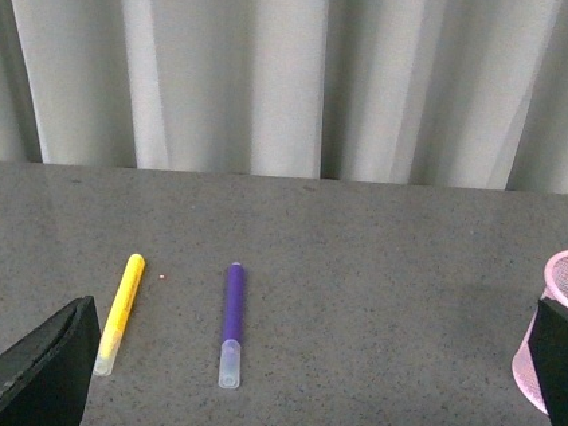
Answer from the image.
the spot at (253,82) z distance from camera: 624 millimeters
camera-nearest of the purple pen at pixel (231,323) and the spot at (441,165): the purple pen at pixel (231,323)
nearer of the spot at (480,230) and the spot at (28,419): the spot at (28,419)
